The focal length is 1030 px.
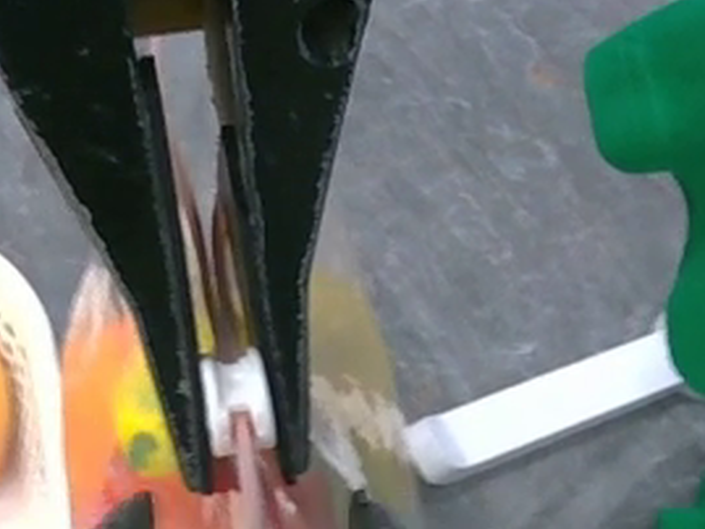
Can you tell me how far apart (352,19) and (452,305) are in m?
0.428

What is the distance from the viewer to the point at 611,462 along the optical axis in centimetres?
51.6

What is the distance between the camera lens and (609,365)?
52.3cm

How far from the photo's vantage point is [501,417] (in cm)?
49.3

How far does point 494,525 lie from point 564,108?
0.275m

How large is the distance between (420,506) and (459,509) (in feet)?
0.068

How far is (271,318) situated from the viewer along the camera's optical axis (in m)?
0.148

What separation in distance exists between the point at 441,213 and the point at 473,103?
0.284ft

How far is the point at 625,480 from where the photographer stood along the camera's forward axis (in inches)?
20.13

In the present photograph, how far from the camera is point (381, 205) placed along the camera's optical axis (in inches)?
22.67

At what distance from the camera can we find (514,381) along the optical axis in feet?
1.739

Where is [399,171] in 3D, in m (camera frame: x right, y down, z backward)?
(0.025, -0.051, -0.592)

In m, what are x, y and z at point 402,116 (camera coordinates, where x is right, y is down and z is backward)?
(0.028, -0.085, -0.616)

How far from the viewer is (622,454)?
1.702 feet

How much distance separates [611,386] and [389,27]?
26.8 cm

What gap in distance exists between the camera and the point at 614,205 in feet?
1.999

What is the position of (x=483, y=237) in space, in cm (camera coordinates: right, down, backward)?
(7.1, -1.4, -57.8)

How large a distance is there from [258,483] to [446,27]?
546mm
